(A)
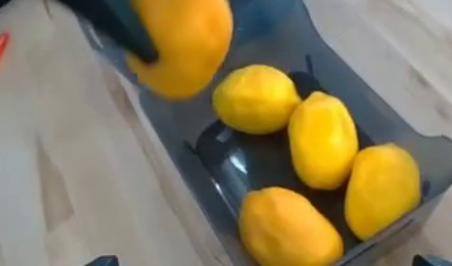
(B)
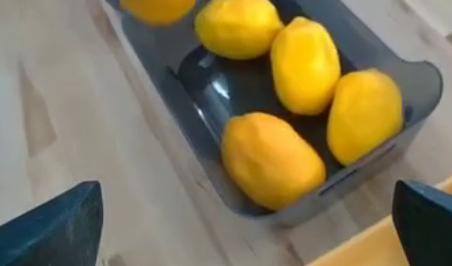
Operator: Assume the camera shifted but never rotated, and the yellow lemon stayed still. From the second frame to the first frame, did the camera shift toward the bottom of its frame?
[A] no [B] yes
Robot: A
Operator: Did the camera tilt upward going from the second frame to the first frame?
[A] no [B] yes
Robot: B
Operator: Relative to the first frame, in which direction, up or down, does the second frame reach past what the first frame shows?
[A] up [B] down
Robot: B
